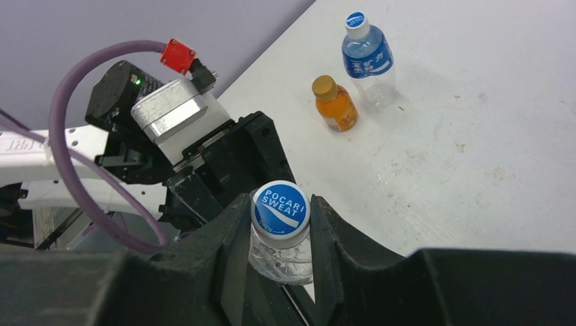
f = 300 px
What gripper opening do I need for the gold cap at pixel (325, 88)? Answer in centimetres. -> about 3.9 centimetres
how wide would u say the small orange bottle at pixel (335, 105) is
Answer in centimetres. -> about 6.0 centimetres
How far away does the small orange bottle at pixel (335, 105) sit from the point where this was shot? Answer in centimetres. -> about 51.8 centimetres
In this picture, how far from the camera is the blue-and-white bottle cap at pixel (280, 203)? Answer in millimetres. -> about 140 millimetres
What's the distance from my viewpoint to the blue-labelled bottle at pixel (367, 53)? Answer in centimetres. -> about 43.0 centimetres
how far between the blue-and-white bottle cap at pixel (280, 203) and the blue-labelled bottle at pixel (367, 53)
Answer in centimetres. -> about 36.1 centimetres
